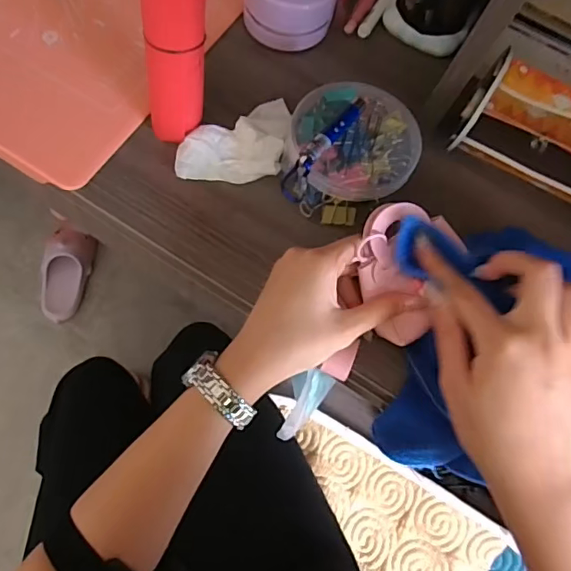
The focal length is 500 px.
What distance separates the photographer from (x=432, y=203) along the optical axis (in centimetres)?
44.9

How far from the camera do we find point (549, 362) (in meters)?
0.304

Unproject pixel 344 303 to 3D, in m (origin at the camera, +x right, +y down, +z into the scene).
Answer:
(0.041, 0.012, 0.373)

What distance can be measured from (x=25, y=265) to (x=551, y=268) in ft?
3.567

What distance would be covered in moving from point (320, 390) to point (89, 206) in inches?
11.95

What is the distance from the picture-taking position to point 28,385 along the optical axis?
3.383ft

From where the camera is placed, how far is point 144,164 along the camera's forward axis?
0.401 metres

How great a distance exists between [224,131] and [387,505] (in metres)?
0.475

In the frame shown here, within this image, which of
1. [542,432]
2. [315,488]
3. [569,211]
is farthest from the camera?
[315,488]

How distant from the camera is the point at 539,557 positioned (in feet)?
1.001

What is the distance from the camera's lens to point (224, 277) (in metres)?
0.387

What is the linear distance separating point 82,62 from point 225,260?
23.2cm

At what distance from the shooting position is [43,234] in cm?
110.3

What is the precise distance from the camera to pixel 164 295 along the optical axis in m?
1.139

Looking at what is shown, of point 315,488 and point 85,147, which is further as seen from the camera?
point 315,488

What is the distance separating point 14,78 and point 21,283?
2.553ft

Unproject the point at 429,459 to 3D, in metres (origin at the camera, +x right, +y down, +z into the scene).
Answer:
(0.105, 0.128, 0.396)

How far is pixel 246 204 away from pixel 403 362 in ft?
0.558

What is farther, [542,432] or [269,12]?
[269,12]

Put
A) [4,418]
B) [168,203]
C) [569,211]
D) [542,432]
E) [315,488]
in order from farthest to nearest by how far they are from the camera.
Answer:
[4,418] → [315,488] → [569,211] → [168,203] → [542,432]

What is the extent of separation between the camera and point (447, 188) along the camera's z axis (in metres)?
0.444

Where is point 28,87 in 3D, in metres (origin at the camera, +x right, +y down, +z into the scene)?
(-0.231, -0.178, 0.415)

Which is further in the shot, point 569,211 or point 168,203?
point 569,211
